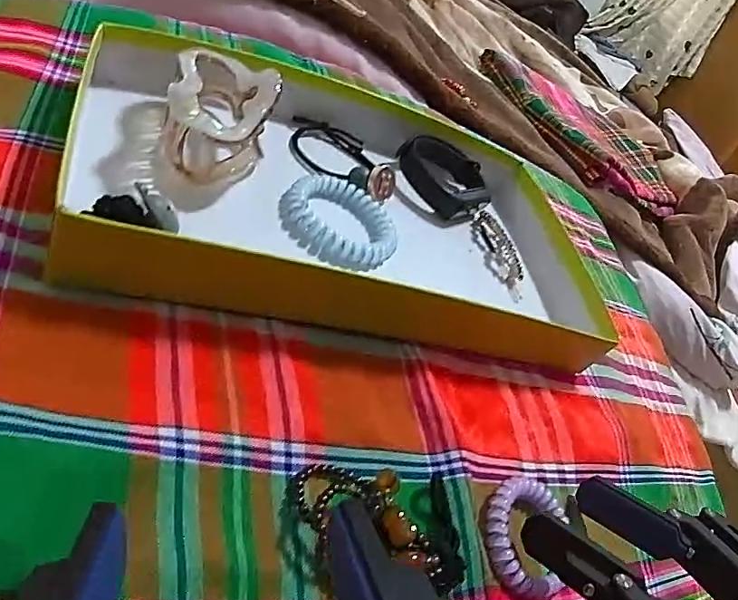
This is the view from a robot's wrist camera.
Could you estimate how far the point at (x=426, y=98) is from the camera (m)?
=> 0.541m
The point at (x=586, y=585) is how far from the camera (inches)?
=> 6.7in
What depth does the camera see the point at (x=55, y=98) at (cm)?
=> 22.3cm
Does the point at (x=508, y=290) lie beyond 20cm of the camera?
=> yes
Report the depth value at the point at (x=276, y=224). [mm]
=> 237mm
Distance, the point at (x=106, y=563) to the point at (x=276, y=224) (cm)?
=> 17.1cm
